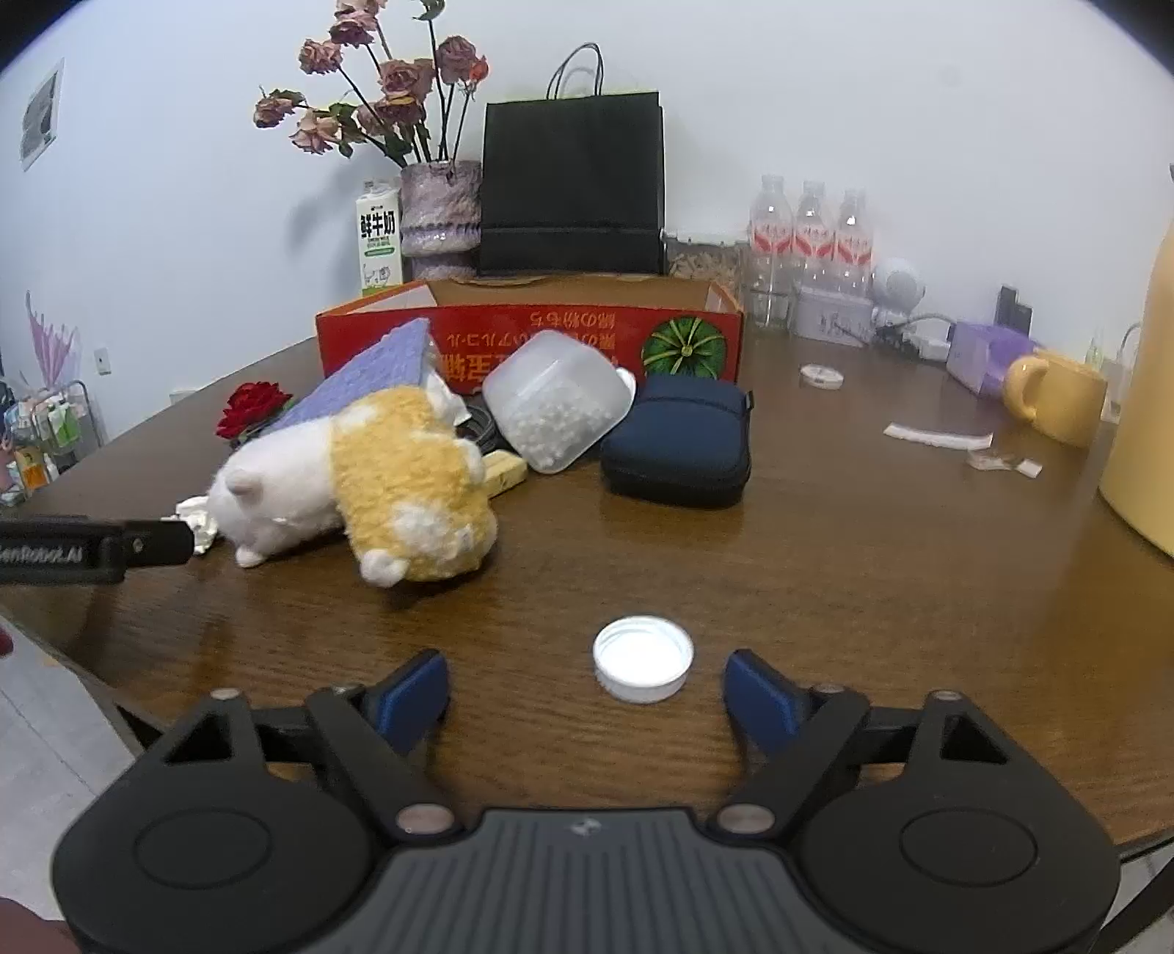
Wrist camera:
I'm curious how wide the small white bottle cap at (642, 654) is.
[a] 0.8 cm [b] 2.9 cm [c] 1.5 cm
[b]
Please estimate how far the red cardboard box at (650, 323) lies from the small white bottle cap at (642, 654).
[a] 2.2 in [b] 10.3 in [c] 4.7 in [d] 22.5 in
[b]
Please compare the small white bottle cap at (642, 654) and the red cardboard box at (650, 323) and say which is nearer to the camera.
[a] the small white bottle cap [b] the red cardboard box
[a]
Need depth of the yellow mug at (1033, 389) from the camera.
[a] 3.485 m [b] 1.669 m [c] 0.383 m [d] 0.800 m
[c]
